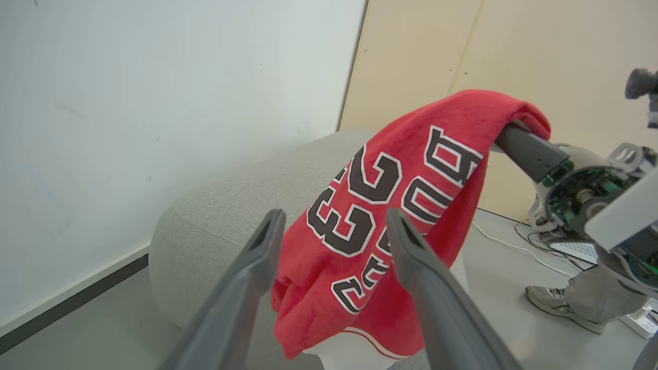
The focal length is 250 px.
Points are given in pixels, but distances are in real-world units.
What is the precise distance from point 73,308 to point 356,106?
157.2 centimetres

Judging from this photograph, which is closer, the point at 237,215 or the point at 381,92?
the point at 237,215

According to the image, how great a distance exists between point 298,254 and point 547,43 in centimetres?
170.8

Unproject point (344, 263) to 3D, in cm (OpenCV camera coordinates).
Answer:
(1.2, 5.4, 20.3)

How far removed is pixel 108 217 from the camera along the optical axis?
54.7 cm

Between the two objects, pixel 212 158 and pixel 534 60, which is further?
pixel 534 60

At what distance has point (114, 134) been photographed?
50.1 centimetres

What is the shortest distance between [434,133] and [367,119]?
60.54 inches

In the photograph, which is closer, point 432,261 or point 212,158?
point 432,261

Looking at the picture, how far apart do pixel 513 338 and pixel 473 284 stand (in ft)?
0.75

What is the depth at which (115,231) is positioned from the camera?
573mm

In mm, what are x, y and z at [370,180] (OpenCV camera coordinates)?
(32, -13, 197)

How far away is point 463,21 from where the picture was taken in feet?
4.19

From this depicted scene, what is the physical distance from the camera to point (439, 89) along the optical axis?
1442 millimetres

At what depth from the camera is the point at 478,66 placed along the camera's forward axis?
4.379 feet

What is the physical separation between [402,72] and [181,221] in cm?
147.1

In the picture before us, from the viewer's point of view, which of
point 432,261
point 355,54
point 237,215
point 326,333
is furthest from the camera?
point 355,54

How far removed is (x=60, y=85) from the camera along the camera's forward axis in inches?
15.45

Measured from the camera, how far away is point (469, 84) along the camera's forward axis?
1377mm

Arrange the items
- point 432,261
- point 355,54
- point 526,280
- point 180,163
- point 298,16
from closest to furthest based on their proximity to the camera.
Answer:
point 432,261 < point 180,163 < point 298,16 < point 526,280 < point 355,54

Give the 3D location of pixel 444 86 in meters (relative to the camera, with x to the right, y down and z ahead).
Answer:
(0.662, -0.638, 1.428)

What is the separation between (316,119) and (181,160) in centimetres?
85.3

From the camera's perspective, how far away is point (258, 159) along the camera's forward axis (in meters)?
1.01
